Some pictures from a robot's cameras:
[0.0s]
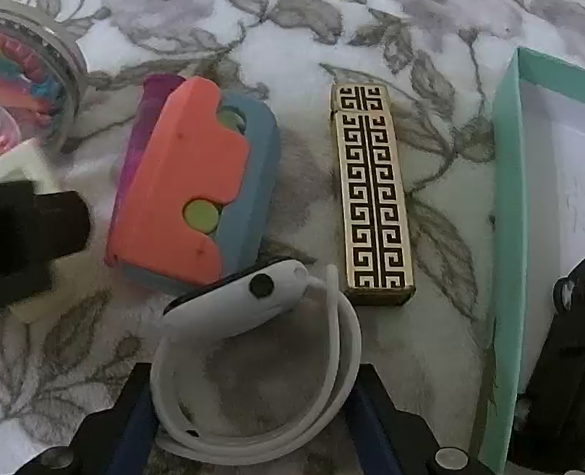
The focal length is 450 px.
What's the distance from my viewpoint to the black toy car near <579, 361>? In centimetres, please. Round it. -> 10
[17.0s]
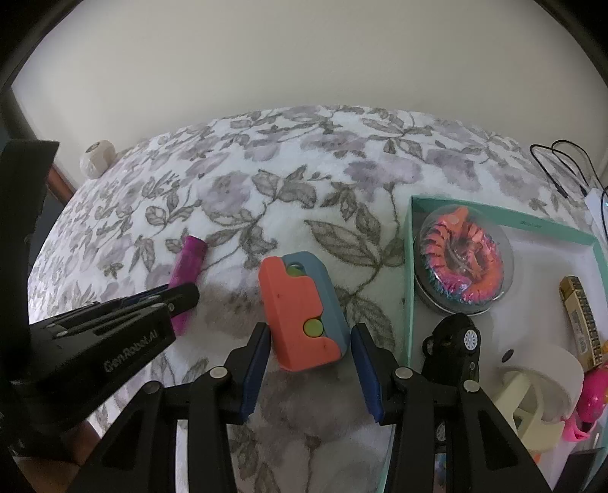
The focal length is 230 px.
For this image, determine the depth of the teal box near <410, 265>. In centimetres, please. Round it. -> 12
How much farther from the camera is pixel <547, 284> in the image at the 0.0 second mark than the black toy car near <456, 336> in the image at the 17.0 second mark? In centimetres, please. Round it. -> 4
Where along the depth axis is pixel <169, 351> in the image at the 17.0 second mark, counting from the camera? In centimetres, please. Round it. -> 15
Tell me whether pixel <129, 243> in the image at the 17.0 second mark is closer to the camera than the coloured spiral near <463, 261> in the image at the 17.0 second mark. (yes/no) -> no
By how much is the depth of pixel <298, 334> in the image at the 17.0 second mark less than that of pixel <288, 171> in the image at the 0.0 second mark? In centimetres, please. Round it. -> 4
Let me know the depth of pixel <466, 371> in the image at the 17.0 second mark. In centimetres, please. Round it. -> 8
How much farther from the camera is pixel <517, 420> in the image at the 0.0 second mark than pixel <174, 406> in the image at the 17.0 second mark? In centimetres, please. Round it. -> 5
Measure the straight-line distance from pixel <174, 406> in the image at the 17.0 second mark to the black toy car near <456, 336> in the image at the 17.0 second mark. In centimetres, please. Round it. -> 12
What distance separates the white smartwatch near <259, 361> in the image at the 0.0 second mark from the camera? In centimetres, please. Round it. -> 13
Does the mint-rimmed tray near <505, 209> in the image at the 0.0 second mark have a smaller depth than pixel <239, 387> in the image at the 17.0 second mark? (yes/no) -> no
